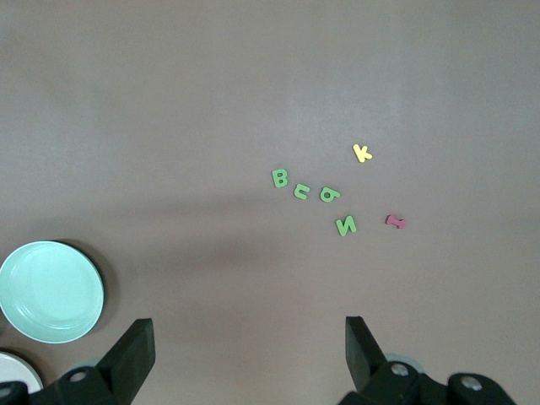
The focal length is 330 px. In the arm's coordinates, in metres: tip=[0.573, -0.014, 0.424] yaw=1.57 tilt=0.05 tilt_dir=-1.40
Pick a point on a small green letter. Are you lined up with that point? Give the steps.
Small green letter: at (280, 175)
Going straight down, the gripper lands at: (275, 207)
Gap right in the image ≈ 0.009 m
Gap up in the image ≈ 0.058 m
Image right, in the arm's axes = (cos(yaw), sin(yaw)) = (cos(1.57), sin(1.57)) = (0.001, 1.000)
Image up, in the arm's axes = (-sin(yaw), cos(yaw)) = (-1.000, 0.001)
Move = gap right × image right + gap up × image up = 0.009 × (0.001, 1.000) + 0.058 × (-1.000, 0.001) = (-0.058, 0.009) m
Goal = tip + move = (0.573, -0.014) + (-0.058, 0.009) = (0.515, -0.005) m
Length of the move = √((-0.058)² + 0.009²) = 0.059 m
Lined up (within 0.02 m)? 0.059 ≥ 0.02, so no
